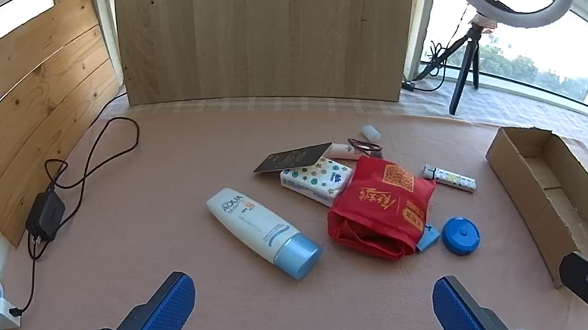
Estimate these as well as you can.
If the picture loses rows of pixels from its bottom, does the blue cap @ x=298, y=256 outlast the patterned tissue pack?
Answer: no
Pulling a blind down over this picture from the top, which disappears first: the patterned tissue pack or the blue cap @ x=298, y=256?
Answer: the patterned tissue pack
